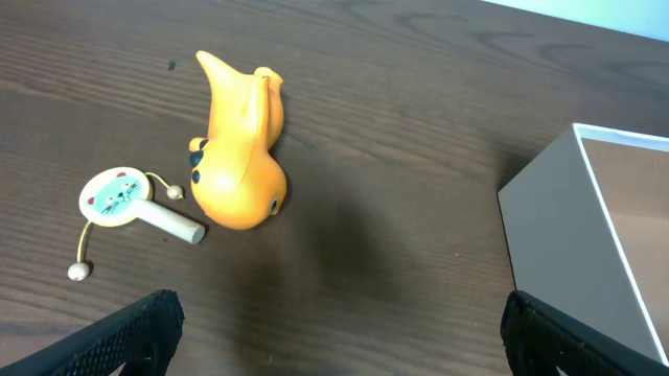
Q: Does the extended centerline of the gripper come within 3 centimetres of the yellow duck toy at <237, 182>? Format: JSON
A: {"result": false}
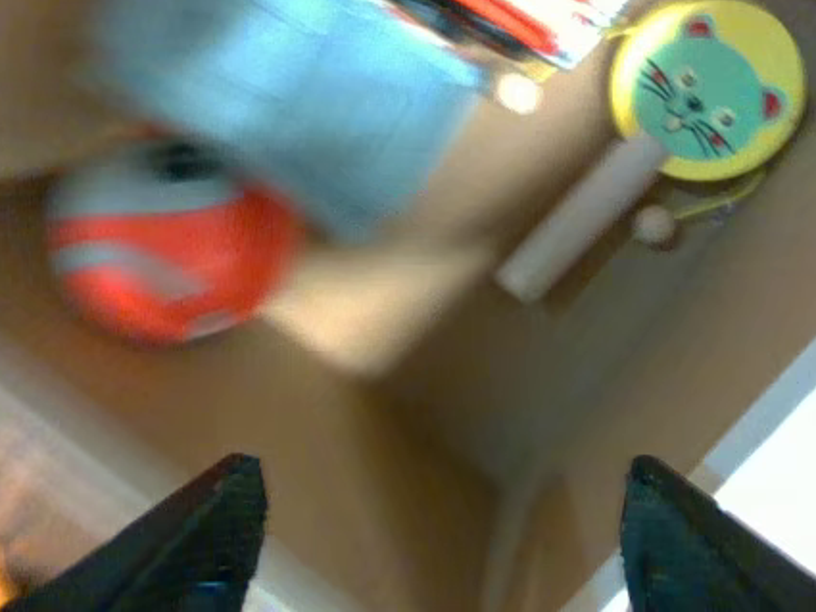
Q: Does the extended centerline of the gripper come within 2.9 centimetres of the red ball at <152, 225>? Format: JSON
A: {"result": false}
